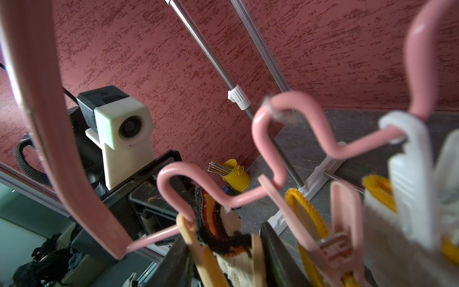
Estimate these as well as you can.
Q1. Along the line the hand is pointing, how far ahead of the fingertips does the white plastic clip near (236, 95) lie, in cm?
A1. 30.2

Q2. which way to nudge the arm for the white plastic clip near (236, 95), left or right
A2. right

